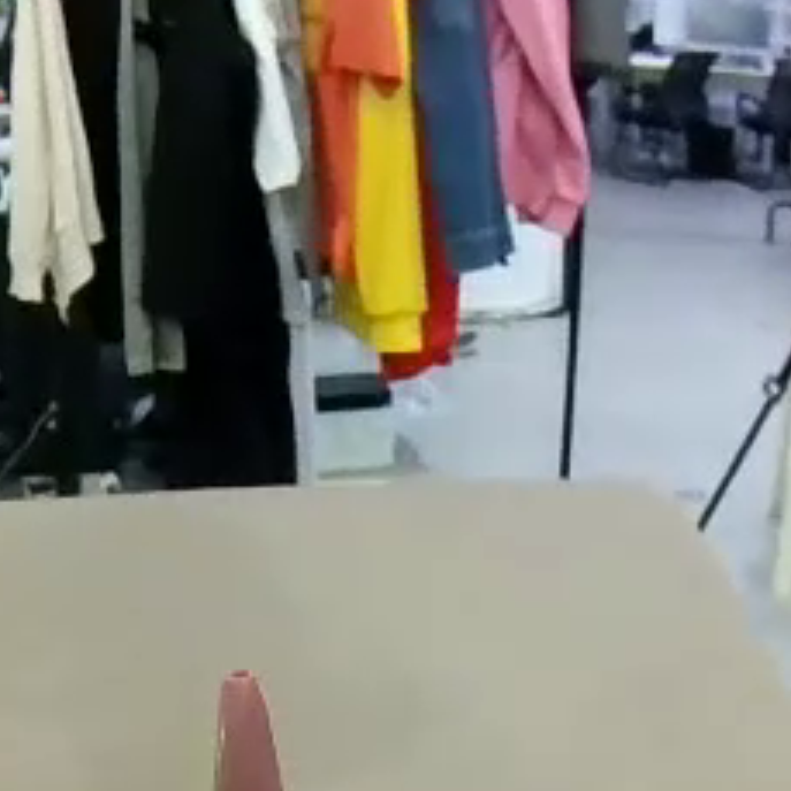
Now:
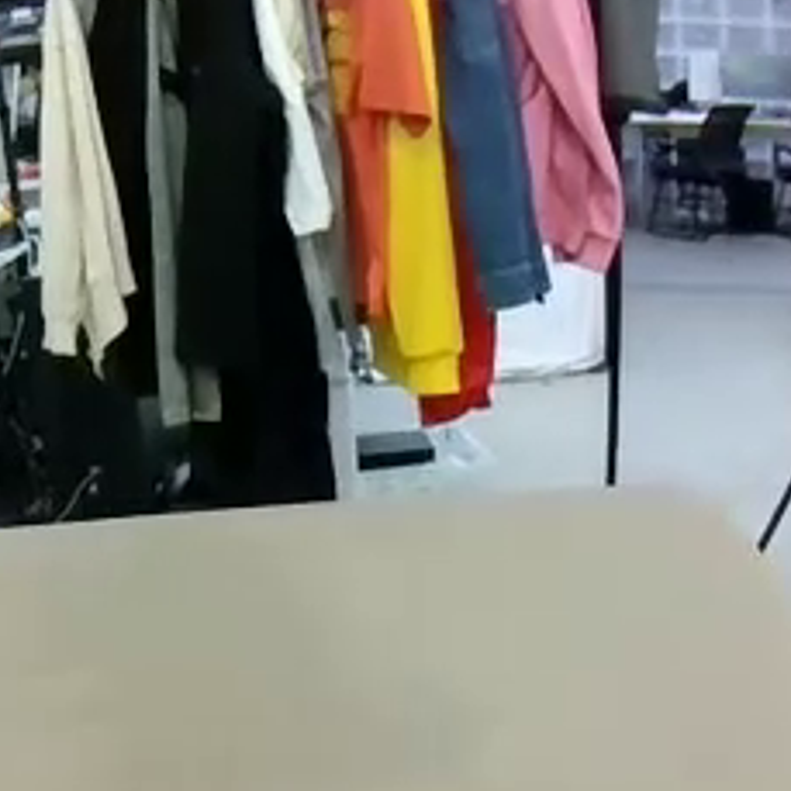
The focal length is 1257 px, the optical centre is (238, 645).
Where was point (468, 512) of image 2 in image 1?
[427, 497]
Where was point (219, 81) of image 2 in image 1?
[192, 35]
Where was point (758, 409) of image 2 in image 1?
[714, 359]
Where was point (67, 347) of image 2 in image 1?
[33, 294]
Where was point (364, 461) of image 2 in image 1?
[322, 403]
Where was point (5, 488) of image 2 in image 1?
out of view
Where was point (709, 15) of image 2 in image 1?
out of view
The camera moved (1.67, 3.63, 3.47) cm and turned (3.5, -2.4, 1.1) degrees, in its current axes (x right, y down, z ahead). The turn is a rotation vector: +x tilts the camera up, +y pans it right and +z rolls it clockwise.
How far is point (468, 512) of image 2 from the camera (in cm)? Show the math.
Match in image 1: (427, 497)
Lens distortion: small
Corrected for the turn = (427, 497) rotated by (-3.5, 2.4, -1.1) degrees = (478, 570)
Parallax in y = 570 - 512 = 58 px
Pixels from centre = 570 - 645 = -75 px
Depth = (focal length * move down - pixels from centre * move ahead) / parallax = (1257 * 3.63 - (-75) * 3.47) / 58 = (4562.91 - (-260.25)) / 58 = 4823.16 / 58 = 83.2 cm
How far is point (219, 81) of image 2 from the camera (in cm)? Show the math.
Match in image 1: (192, 35)
Lens distortion: too large to triangulate
Depth by eye: about 167.9 cm
